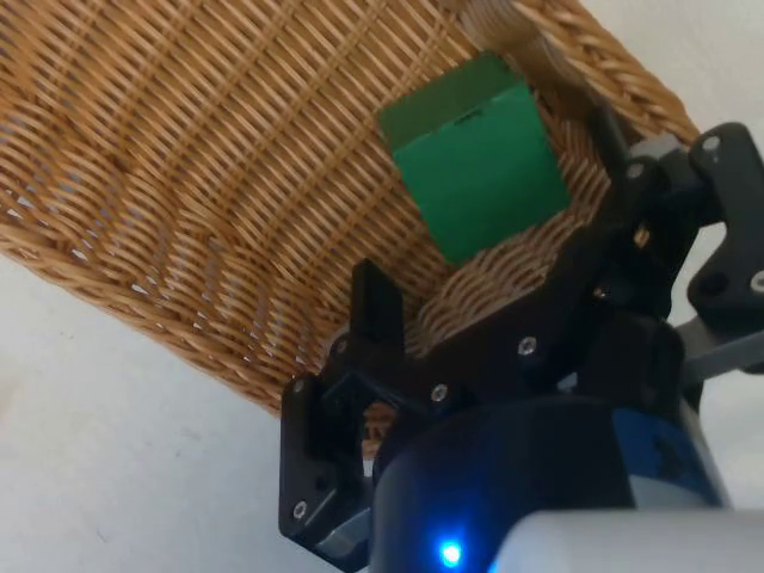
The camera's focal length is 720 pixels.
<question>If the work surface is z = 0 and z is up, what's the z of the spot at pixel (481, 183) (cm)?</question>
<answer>about 6.8 cm</answer>
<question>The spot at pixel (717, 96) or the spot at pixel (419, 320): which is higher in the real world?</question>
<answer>the spot at pixel (419, 320)</answer>
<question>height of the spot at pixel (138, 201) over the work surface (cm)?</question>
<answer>about 2.3 cm</answer>
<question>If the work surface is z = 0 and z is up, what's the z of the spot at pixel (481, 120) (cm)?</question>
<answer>about 6.8 cm</answer>
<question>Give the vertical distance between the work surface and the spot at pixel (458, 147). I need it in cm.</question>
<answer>about 6.8 cm</answer>
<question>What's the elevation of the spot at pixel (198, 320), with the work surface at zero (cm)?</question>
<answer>about 5.3 cm</answer>
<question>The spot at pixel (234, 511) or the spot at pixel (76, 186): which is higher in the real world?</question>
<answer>the spot at pixel (76, 186)</answer>
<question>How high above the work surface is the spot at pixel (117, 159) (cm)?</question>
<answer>about 1.5 cm</answer>
